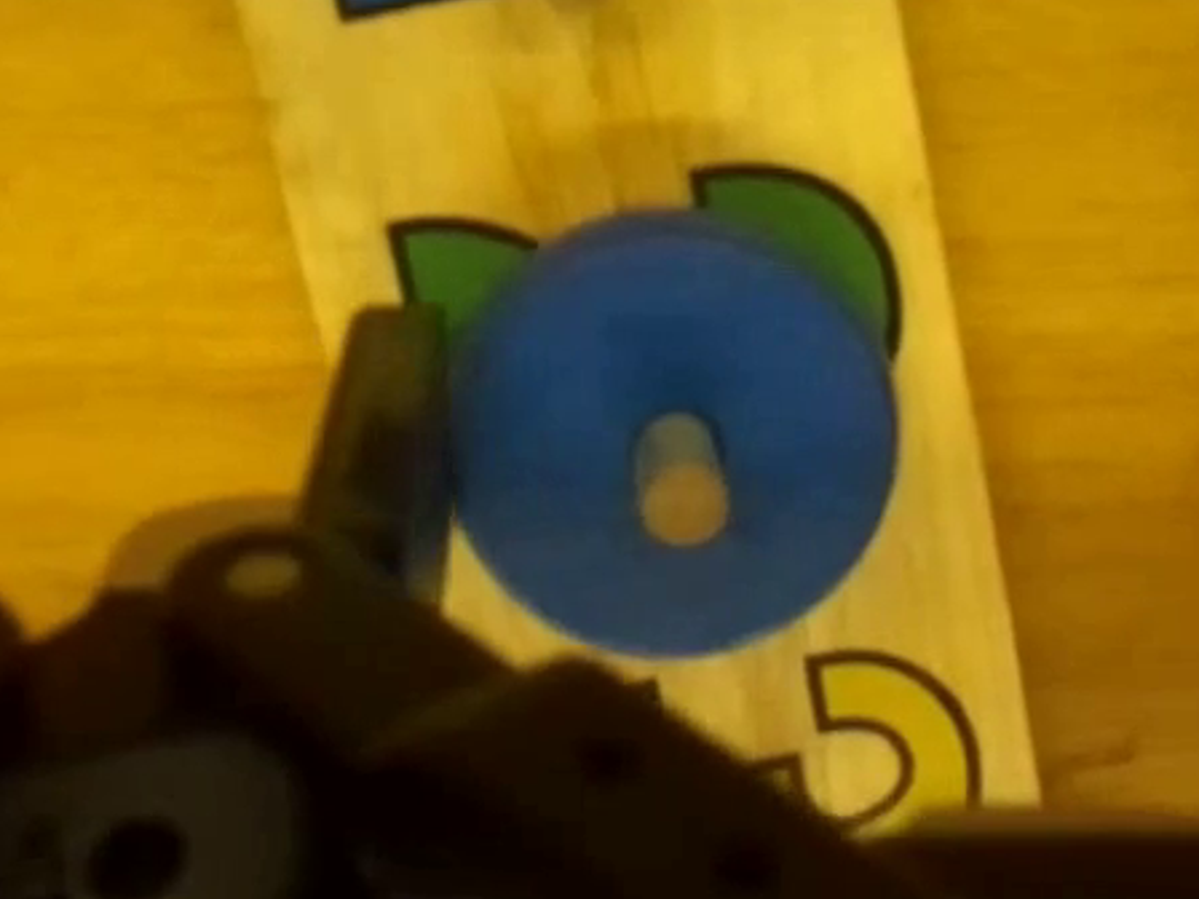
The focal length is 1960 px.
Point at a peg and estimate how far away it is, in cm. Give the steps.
Position in the image: (681, 493)
Edge pixels: (683, 416), (683, 547)
Apparent span = 547 - 416 = 131 px
Physical span ≈ 1.0 cm
Depth = focal length × physical span / apparent span = 1960 × 1.0 / 131 = 15.0 cm
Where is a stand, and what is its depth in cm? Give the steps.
Position in the image: (434, 116)
Edge pixels: (311, 305), (934, 183)
Apparent span = √((934 - 311)² + (305 - 183)²) = 635 px
Physical span ≈ 5.7 cm
Depth = focal length × physical span / apparent span = 1960 × 5.7 / 635 = 17.6 cm
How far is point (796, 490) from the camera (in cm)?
15.7
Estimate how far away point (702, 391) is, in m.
0.154
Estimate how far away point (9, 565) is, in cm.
18.3
